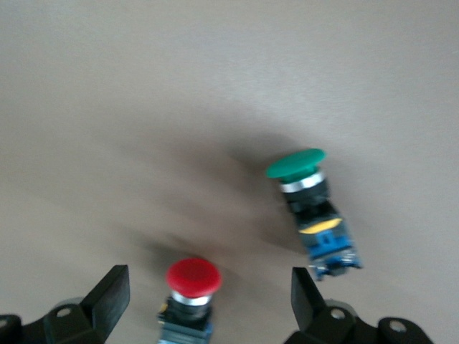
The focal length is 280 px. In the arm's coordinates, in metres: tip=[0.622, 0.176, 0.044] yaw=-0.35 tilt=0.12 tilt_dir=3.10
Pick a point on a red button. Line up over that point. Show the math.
Red button: pixel (193, 278)
Spot straight below the gripper: (224, 240)
Gap right in the image ≈ -0.019 m
Gap up in the image ≈ -0.020 m
Image right, in the arm's axes = (cos(yaw), sin(yaw)) = (cos(-0.35), sin(-0.35)) = (0.939, -0.343)
Image up, in the arm's axes = (-sin(yaw), cos(yaw)) = (0.343, 0.939)
Move = gap right × image right + gap up × image up = -0.019 × (0.939, -0.343) + (-0.020) × (0.343, 0.939) = (-0.025, -0.012) m
Goal = tip + move = (0.622, 0.176) + (-0.025, -0.012) = (0.597, 0.164) m
Distance to move = √((-0.025)² + (-0.012)²) = 0.028 m
Lined up before the move (within 0.02 m)? 0.028 ≥ 0.02, so no
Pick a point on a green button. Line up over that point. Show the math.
Green button: pixel (305, 183)
Spot straight below the gripper: (224, 240)
Gap right in the image ≈ 0.055 m
Gap up in the image ≈ 0.051 m
Image right, in the arm's axes = (cos(yaw), sin(yaw)) = (cos(-0.35), sin(-0.35)) = (0.939, -0.343)
Image up, in the arm's axes = (-sin(yaw), cos(yaw)) = (0.343, 0.939)
Move = gap right × image right + gap up × image up = 0.055 × (0.939, -0.343) + 0.051 × (0.343, 0.939) = (0.069, 0.029) m
Goal = tip + move = (0.622, 0.176) + (0.069, 0.029) = (0.691, 0.205) m
Distance to move = √(0.069² + 0.029²) = 0.075 m
Lined up before the move (within 0.02 m)? 0.075 ≥ 0.02, so no
